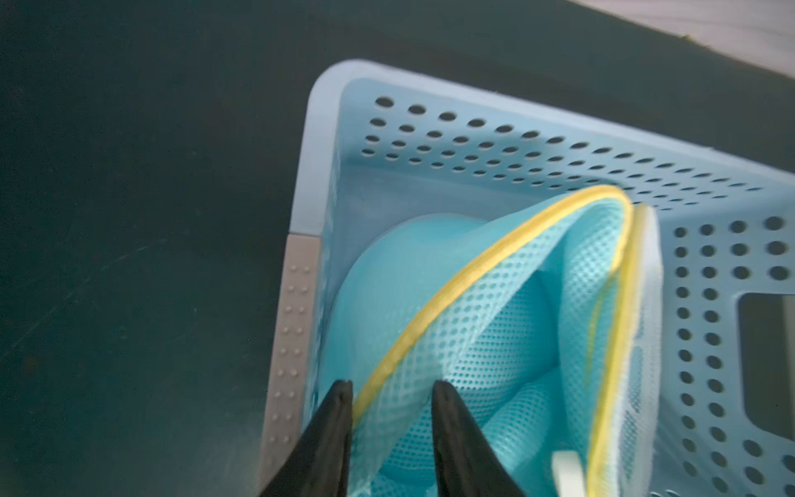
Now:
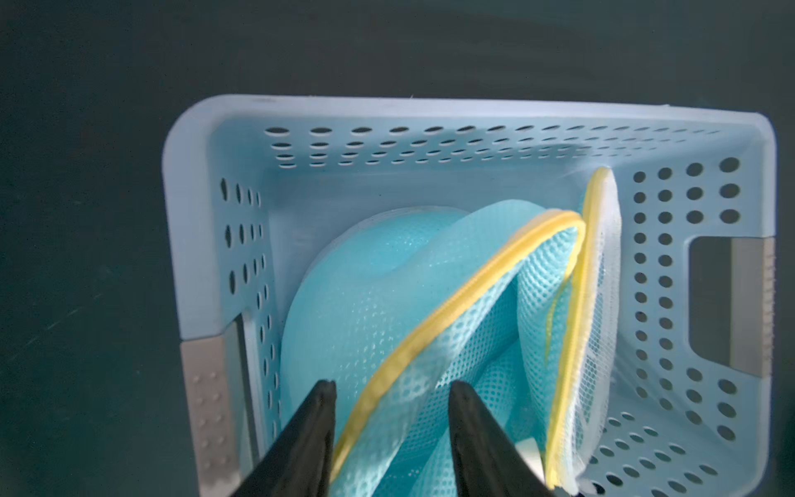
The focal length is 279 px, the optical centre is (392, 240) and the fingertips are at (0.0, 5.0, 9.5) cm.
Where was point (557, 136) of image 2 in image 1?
[605, 165]
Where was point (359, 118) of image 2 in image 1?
[452, 100]
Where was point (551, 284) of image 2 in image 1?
[596, 279]
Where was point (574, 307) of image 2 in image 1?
[619, 305]
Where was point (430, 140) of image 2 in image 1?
[496, 144]
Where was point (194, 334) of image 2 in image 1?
[301, 230]
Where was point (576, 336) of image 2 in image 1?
[622, 334]
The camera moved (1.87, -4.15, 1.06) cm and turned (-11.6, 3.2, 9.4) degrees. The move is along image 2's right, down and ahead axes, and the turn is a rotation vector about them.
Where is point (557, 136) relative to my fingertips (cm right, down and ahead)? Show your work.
In image 1: (605, 165)
Lens distortion: small
Corrected for the turn = (605, 165) rotated by (11.6, -3.2, -9.4) degrees = (579, 69)
Disparity in y = 69 - 136 = -67 px
Pixels from centre = 69 - 240 = -171 px
Depth = (focal length * move down - pixels from centre * move ahead) / disparity = (279 * (-4.15) - (-171) * 1.06) / (-67) = (-1157.85 - (-181.26)) / (-67) = -976.59 / (-67) = 14.6 cm
Right of the camera ~ 8.6 cm
Down from the camera ~ -5.1 cm
Offset = (right, down, depth) - fingertips = (8.6, -5.1, 14.6) - (0.0, 5.0, 9.5) = (8.6, -10.1, 5.1) cm
Would the fingertips close on that exact spot? no
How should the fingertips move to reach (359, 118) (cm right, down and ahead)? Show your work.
In image 1: (452, 100)
Lens distortion: small
Corrected for the turn = (452, 100) rotated by (11.6, -3.2, -9.4) degrees = (411, 14)
Disparity in y = 14 - 118 = -104 px
Pixels from centre = 14 - 240 = -226 px
Depth = (focal length * move down - pixels from centre * move ahead) / disparity = (279 * (-4.15) - (-226) * 1.06) / (-104) = (-1157.85 - (-239.56)) / (-104) = -918.29 / (-104) = 8.8 cm
Right of the camera ~ -1.1 cm
Down from the camera ~ -3.6 cm
Offset = (right, down, depth) - fingertips = (-1.1, -3.6, 8.8) - (0.0, 5.0, 9.5) = (-1.1, -8.6, -0.7) cm
Would the fingertips close on that exact spot? no
